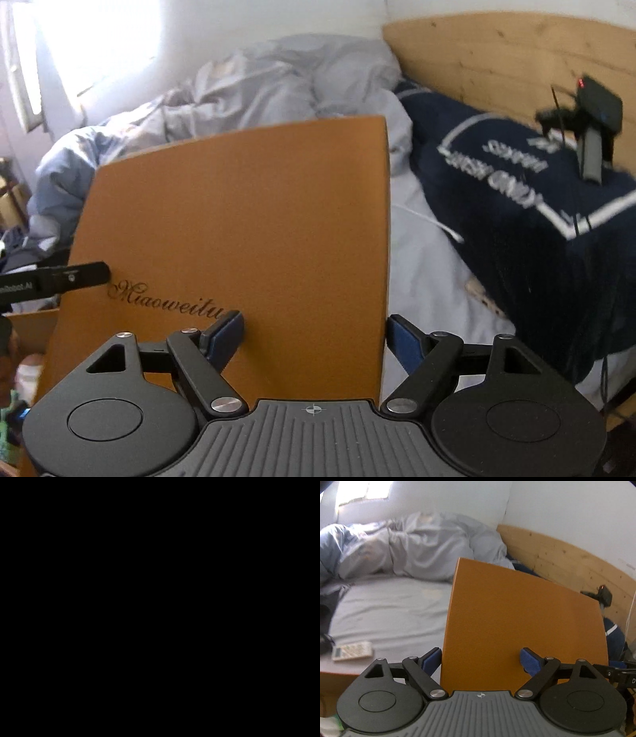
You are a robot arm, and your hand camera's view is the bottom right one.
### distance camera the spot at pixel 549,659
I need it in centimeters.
Its depth is about 9.8 centimeters.

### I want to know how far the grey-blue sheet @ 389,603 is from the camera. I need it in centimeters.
It's roughly 47.1 centimeters from the lens.

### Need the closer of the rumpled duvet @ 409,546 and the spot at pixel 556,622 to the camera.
It's the spot at pixel 556,622.

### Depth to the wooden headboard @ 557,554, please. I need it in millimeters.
Roughly 833 millimeters.

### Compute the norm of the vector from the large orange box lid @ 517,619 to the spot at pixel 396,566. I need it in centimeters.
Around 74.2 centimeters.

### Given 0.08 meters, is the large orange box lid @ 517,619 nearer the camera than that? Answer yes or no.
no

